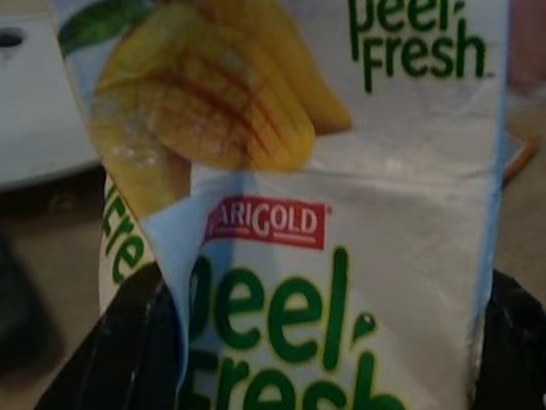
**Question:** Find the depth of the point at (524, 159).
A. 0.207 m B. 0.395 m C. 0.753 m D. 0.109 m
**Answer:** B.

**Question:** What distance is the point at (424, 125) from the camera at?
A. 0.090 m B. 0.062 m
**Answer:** A.

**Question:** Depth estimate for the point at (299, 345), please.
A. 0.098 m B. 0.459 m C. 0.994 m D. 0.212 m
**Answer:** A.

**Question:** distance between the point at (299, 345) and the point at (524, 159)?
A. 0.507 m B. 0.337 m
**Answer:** B.

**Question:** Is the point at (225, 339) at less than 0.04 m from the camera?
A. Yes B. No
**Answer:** B.

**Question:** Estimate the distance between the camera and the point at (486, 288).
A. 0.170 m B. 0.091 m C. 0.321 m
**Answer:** B.

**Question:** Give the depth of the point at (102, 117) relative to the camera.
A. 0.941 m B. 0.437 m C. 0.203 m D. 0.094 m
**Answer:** D.

